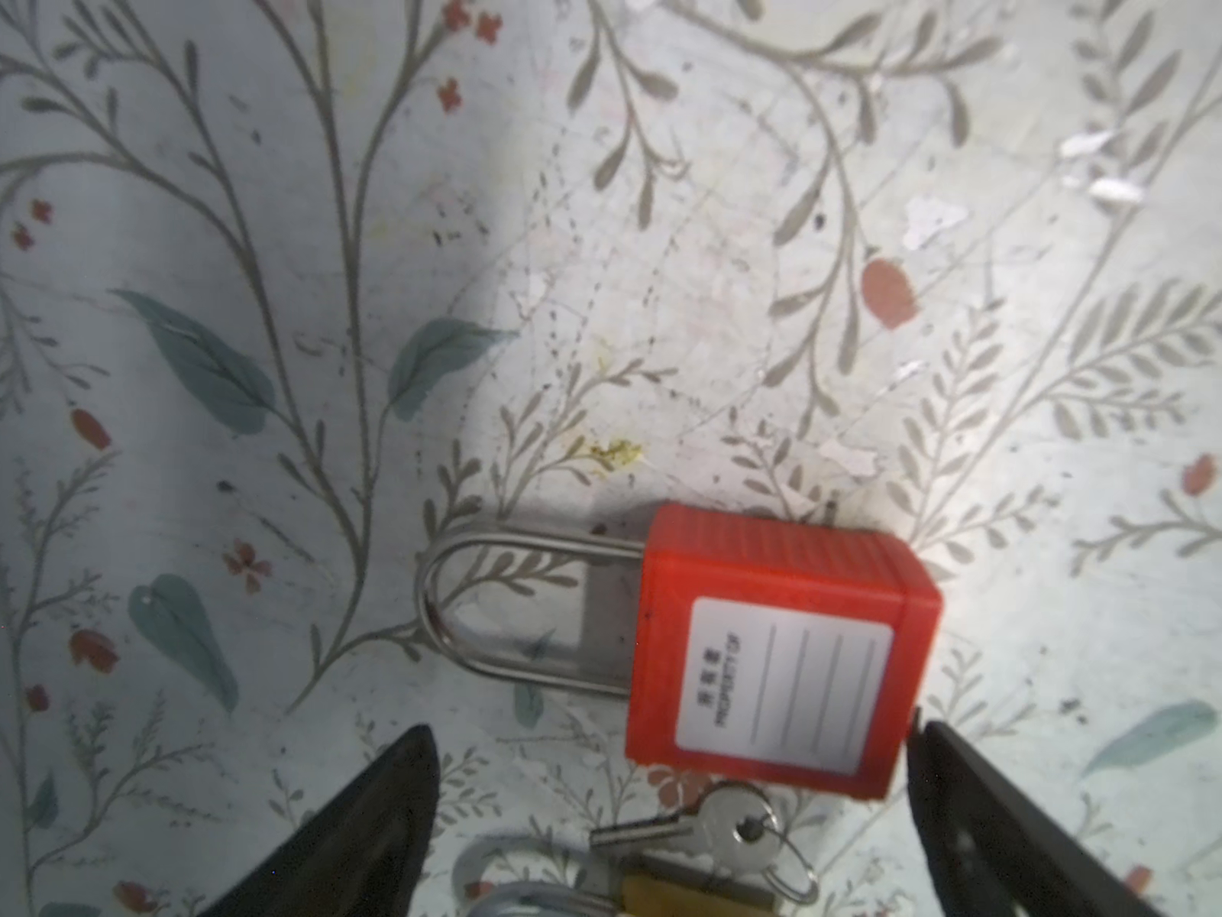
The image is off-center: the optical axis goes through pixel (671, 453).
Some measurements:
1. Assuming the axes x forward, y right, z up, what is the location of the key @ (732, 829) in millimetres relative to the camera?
[116, 13, -78]
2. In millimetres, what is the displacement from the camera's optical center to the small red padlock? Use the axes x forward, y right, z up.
[78, 17, -23]
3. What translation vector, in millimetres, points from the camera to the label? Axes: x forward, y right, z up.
[81, 17, -31]
